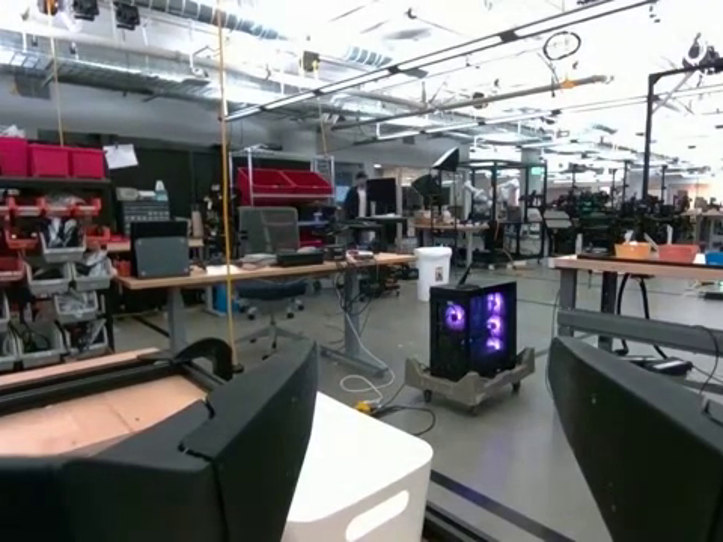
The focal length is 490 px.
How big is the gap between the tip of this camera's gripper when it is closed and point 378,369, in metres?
2.677

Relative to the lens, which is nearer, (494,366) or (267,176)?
(494,366)

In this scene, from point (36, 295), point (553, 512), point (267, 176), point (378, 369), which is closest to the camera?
point (553, 512)

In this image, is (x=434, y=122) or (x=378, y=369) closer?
(x=378, y=369)

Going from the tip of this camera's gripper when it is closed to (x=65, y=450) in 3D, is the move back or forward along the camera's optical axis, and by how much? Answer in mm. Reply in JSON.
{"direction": "forward", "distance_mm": 436}

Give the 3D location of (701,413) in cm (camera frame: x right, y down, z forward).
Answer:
(4.8, 2.0, 6.6)

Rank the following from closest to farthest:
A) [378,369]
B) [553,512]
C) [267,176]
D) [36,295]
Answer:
[553,512], [36,295], [378,369], [267,176]

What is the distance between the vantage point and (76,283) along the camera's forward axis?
2034 millimetres

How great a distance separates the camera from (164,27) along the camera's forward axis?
387.1cm

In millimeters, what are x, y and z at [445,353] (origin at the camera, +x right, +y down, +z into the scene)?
(399, 390, 2300)

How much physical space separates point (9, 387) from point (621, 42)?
4775 mm

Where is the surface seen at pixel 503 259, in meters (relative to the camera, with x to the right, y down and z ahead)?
(1.382, -0.109, 4.668)

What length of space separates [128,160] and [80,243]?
222.9cm

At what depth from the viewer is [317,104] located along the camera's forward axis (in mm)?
4853

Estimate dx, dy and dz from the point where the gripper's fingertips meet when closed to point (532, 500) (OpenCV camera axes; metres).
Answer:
(0.548, 0.737, 1.460)

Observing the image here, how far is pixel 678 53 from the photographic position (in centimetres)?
401.6

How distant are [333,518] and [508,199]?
474.6 centimetres

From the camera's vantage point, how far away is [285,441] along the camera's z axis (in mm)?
83

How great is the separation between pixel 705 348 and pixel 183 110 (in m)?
4.465

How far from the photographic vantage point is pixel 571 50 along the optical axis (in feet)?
13.604

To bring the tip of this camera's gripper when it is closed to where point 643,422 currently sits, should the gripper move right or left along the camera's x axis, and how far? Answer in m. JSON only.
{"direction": "right", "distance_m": 0.027}

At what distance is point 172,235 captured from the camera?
7.018ft

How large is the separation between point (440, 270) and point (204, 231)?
6.113 ft

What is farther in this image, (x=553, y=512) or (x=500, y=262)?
(x=500, y=262)

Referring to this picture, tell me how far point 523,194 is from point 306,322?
2.497 metres

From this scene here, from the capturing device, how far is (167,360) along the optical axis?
77.6 centimetres

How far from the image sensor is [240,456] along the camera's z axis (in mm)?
65
